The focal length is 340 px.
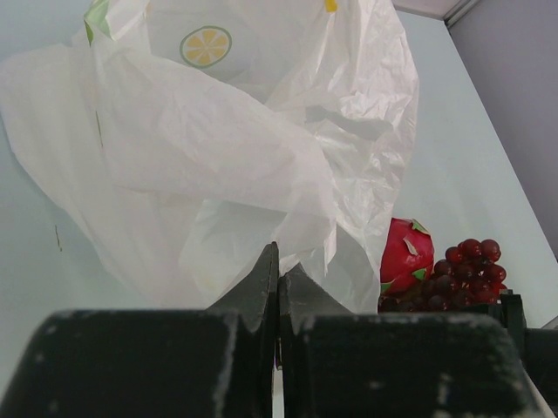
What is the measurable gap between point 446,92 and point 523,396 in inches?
32.10

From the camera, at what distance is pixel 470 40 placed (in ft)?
2.808

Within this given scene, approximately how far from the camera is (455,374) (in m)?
0.031

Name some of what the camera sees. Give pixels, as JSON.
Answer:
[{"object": "plastic bag", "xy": [218, 148]}]

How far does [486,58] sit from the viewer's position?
0.831 metres

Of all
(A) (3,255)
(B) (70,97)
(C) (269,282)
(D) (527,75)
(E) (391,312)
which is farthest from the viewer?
(D) (527,75)

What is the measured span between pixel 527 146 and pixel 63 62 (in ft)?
2.982

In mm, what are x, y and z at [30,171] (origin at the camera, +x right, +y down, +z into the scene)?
(-234, -37, 314)

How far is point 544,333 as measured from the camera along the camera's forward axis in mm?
256

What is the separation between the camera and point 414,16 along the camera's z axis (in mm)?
768

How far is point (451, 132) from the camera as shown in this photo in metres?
0.678

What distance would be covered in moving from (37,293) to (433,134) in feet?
2.139

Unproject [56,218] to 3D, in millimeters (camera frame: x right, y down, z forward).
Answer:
(-209, 6, 312)

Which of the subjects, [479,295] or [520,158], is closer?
[479,295]

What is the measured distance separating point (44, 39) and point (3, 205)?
19.0cm

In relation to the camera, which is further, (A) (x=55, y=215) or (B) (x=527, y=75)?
(B) (x=527, y=75)

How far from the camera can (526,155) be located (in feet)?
2.588

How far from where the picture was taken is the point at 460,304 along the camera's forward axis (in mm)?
359
